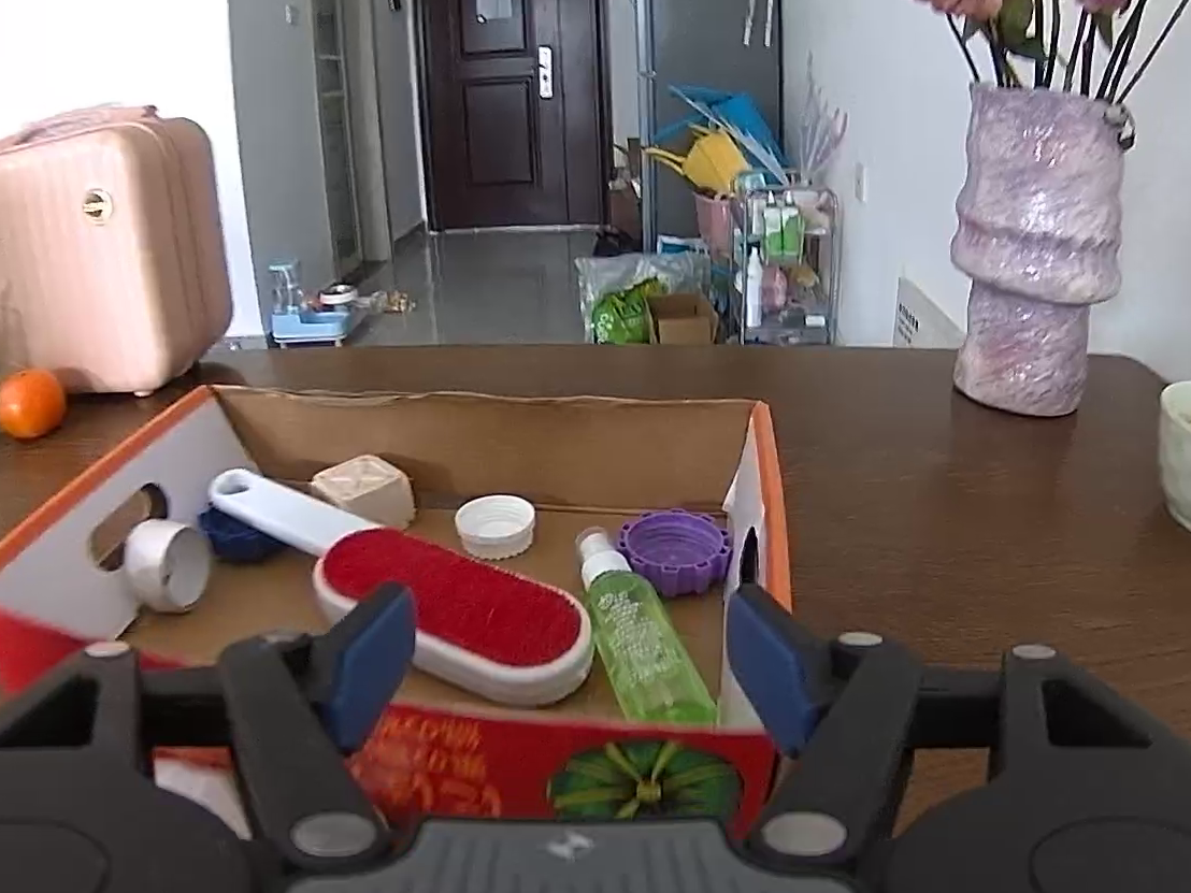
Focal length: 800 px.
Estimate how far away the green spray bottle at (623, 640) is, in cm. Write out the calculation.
Physical span ≈ 3.1 cm
Edges: (597, 654), (669, 618)
Apparent span = √((669 − 597)² + (654 − 618)²) = 80 px
Distance = focal length × physical span / apparent span = 800 × 3.1 / 80 = 31.0 cm
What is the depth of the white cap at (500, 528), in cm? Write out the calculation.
Physical span ≈ 4.0 cm
Edges: (455, 528), (534, 528)
Apparent span = 534 − 455 = 79 px
Distance = focal length × physical span / apparent span = 800 × 4.0 / 79 = 40.5 cm
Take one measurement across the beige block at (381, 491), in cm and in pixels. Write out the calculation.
Physical span ≈ 5.3 cm
Edges: (328, 468), (416, 507)
Apparent span = √((416 − 328)² + (507 − 468)²) = 96 px
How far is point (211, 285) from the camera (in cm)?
65.7
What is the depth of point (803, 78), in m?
2.39
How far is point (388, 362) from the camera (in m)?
0.66
